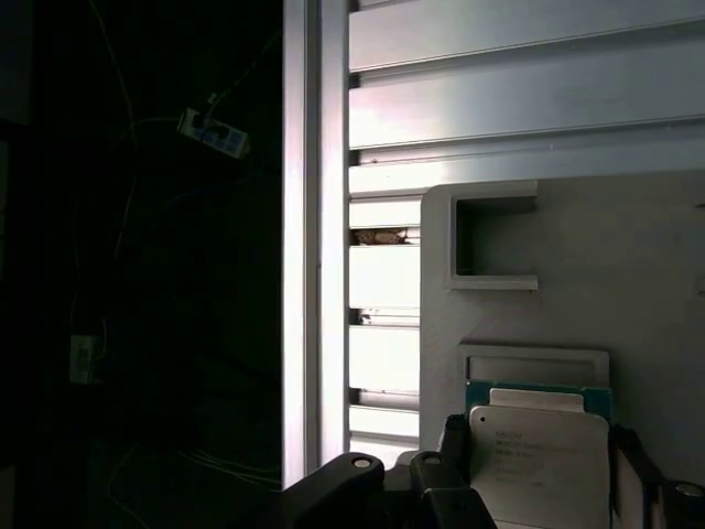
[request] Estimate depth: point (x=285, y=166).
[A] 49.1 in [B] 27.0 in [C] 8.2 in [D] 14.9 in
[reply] [C] 8.2 in
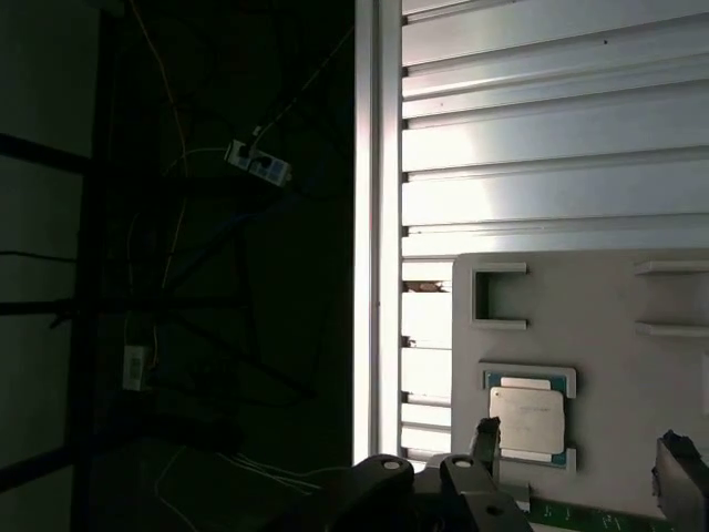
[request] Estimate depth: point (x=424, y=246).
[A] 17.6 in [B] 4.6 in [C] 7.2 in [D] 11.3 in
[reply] [D] 11.3 in
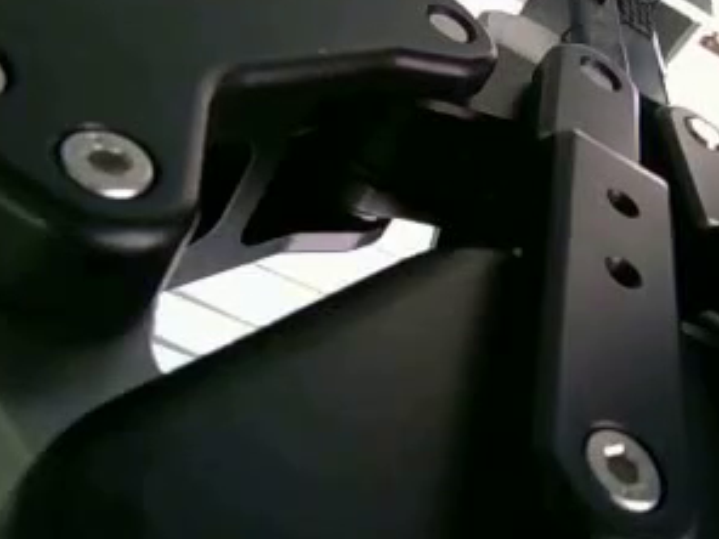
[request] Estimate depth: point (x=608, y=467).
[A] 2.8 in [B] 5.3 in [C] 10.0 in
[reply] [A] 2.8 in
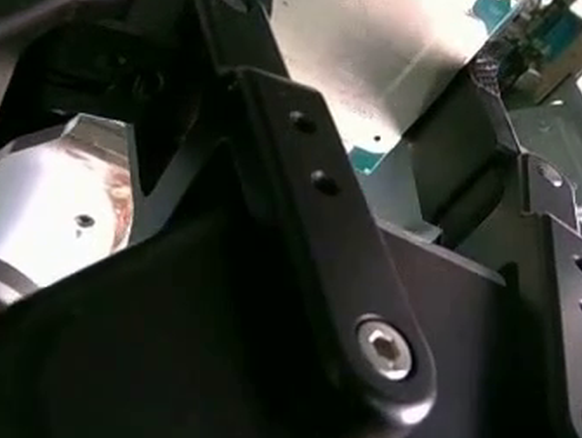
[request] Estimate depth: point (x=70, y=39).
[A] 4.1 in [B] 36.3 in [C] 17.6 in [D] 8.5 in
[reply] [A] 4.1 in
